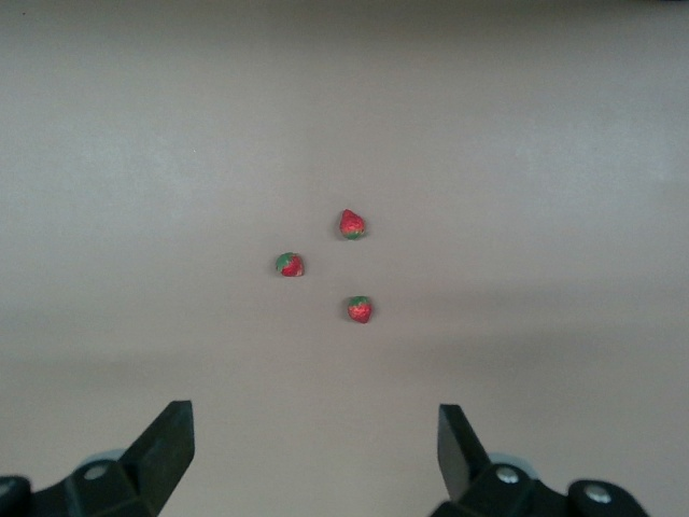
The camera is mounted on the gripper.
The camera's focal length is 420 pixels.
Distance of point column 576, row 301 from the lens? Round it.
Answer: Point column 576, row 301 sits about 58 centimetres away.
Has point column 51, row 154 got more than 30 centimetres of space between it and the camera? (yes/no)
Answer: yes
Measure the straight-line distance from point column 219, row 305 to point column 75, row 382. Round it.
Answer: 23 centimetres
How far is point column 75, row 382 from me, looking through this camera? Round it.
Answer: Its depth is about 57 centimetres.
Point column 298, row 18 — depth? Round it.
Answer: I'd say 52 centimetres.
